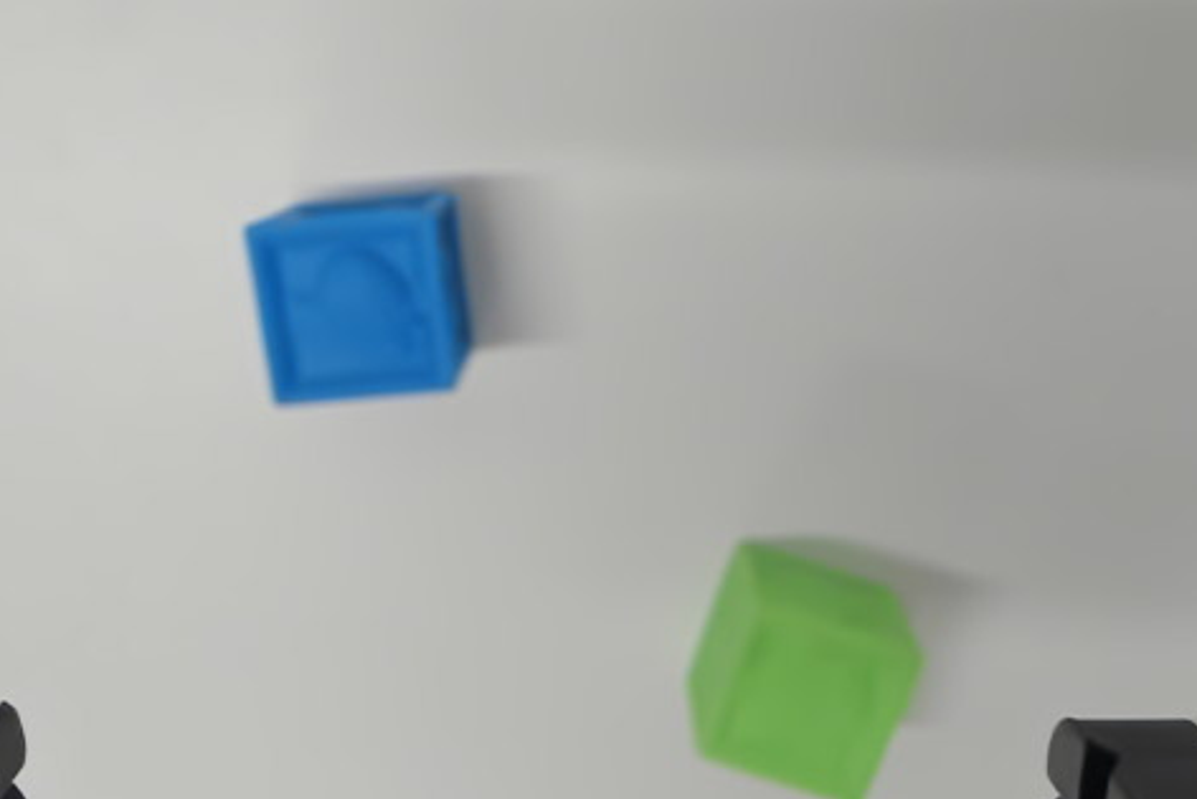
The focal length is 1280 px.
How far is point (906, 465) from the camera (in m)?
0.425
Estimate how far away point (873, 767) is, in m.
0.395
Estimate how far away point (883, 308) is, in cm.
41.3
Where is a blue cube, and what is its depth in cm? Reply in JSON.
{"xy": [363, 295], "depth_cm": 36.9}
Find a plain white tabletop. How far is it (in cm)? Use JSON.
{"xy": [36, 100], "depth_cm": 40.7}
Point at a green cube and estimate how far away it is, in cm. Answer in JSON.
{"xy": [805, 673], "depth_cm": 38.8}
